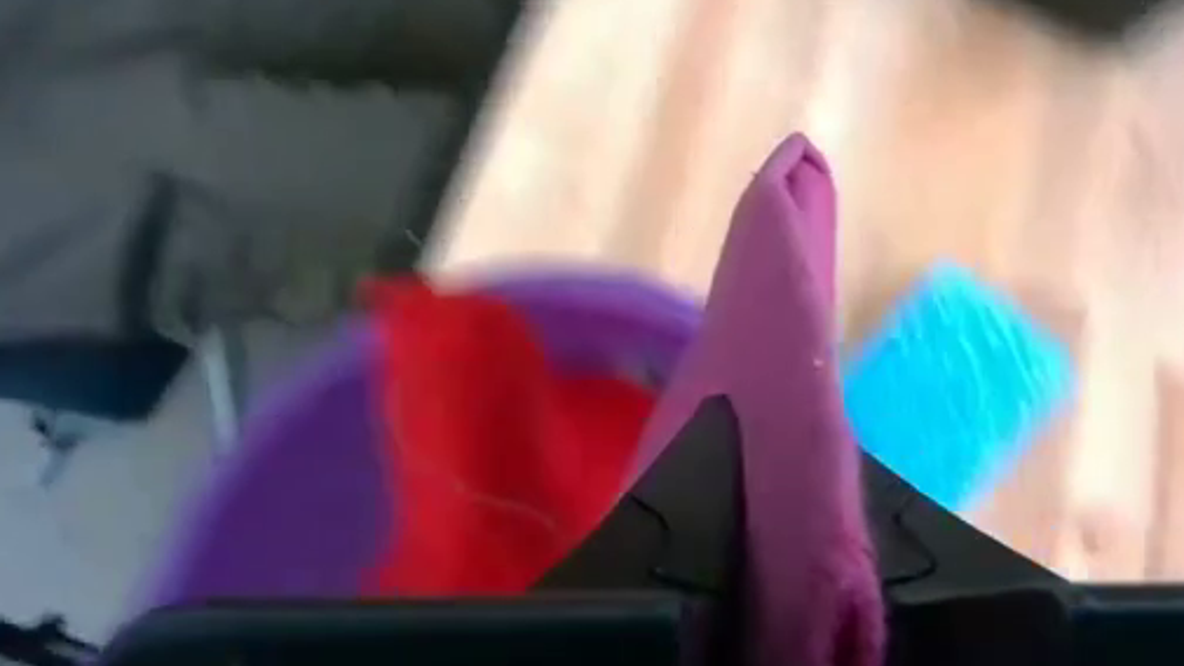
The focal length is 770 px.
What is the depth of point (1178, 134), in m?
0.344
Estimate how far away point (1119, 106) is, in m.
0.349
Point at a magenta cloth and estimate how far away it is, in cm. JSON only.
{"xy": [795, 653], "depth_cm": 6.2}
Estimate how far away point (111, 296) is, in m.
0.571
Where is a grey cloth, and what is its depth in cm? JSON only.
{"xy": [216, 45], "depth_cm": 61.6}
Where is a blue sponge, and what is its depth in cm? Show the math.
Pixel: (957, 376)
Endpoints: (882, 330), (1024, 445)
Size in the image = sqrt((1024 - 882)**2 + (445 - 330)**2) = 183 px
Real size ~ 6.8 cm
Depth = focal length * real size / size in the image = 770 * 6.8 / 183 = 28.6 cm
